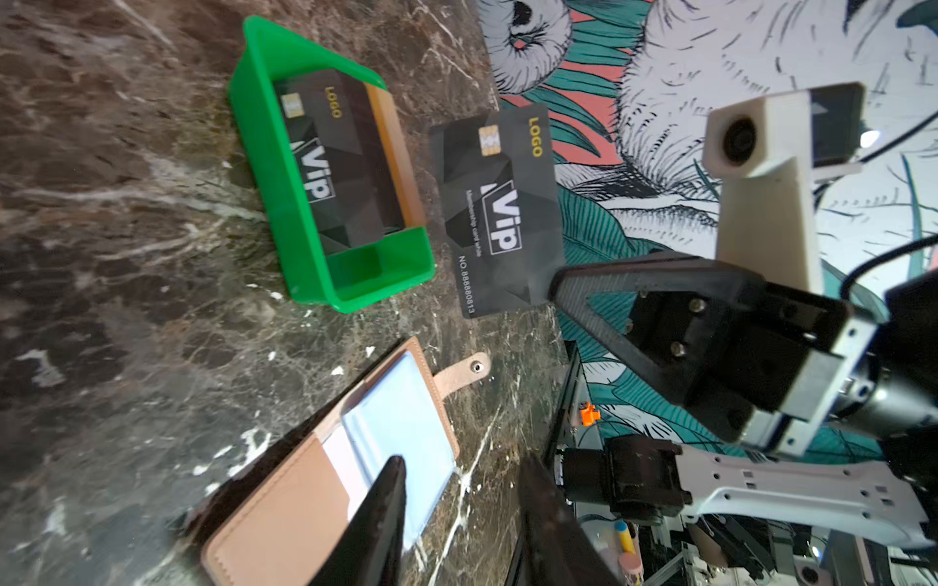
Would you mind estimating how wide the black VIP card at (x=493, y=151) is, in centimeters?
About 5.3 cm.
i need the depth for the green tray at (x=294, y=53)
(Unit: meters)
0.168 m from the camera.
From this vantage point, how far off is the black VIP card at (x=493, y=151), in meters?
Somewhere near 0.147 m.
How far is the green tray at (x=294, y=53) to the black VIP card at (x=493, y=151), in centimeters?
11.5 cm
